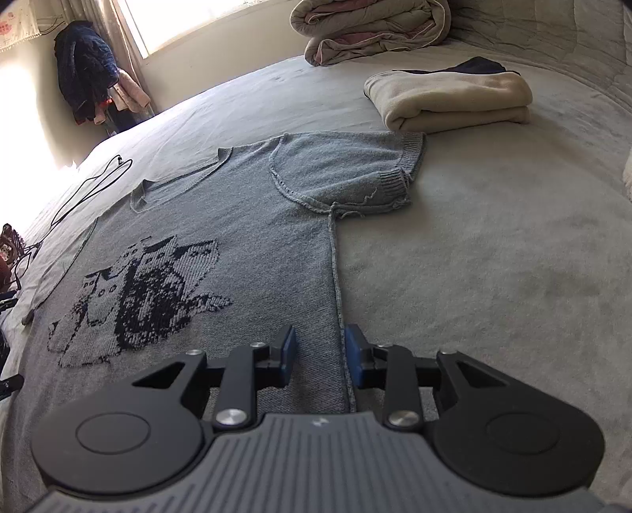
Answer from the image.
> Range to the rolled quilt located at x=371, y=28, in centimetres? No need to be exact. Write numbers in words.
sixty-nine centimetres
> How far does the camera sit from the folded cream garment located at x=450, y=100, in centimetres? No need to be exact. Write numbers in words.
twenty-six centimetres
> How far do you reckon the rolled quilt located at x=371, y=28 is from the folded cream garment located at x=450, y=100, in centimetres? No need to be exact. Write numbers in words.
seventy centimetres
